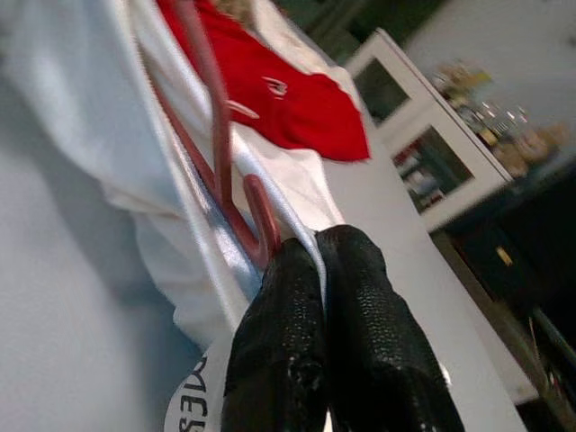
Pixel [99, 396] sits 179 mm from the camera.
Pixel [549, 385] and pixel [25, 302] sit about 1280 mm from each other.
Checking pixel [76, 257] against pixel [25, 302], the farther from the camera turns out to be pixel [76, 257].
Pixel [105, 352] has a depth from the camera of 192 mm.
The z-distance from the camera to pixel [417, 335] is 61 mm.
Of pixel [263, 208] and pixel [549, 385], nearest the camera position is pixel [263, 208].
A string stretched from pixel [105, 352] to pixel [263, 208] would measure 156 mm.
